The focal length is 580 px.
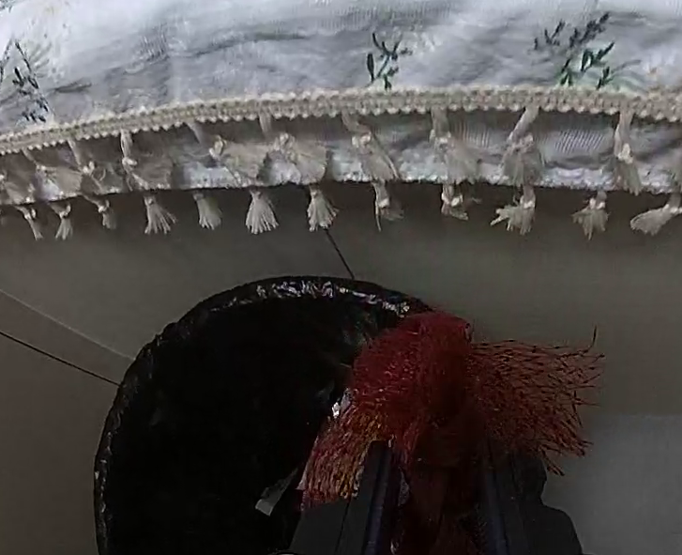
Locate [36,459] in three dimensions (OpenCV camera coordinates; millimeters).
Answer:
(-398, 218, 638)

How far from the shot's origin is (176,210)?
287mm

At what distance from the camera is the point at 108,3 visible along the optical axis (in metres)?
0.18

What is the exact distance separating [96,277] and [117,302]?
0.07 meters

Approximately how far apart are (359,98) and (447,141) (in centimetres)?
3.6

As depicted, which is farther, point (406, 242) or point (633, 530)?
point (633, 530)

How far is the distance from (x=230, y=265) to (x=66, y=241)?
5.51 inches

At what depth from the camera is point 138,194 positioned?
28.0cm

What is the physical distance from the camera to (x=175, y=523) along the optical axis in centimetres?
38.3

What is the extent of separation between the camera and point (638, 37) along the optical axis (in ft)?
0.46

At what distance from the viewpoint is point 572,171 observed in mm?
201

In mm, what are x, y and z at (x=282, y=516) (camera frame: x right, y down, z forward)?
(-60, 219, 505)

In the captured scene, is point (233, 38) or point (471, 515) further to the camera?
point (233, 38)

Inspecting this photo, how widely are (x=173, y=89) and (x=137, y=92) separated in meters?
0.01

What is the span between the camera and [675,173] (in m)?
0.18

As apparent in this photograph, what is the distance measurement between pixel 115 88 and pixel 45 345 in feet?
1.88

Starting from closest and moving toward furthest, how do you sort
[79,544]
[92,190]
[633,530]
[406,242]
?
[92,190] → [406,242] → [79,544] → [633,530]

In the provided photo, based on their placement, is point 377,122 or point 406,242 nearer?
point 377,122

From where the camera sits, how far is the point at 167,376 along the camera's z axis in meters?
0.38

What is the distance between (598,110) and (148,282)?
394 millimetres

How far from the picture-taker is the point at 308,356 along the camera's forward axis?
1.408ft

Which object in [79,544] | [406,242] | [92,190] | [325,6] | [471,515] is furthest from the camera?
[79,544]

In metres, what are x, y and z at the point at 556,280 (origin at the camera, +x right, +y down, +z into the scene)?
(0.133, 0.001, 0.340)
